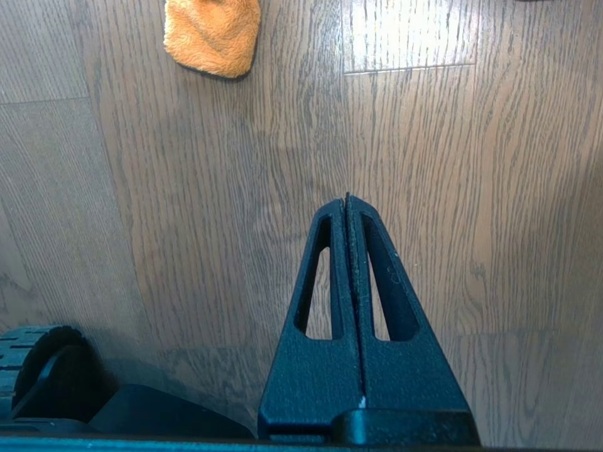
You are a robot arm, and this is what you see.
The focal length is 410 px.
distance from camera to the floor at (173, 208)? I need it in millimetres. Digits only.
433
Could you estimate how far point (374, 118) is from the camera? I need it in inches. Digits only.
15.1
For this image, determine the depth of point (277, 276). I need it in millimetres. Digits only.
456
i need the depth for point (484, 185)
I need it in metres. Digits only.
0.400
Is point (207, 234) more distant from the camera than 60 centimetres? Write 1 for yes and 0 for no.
0
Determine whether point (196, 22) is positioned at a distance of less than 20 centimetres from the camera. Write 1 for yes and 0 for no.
0
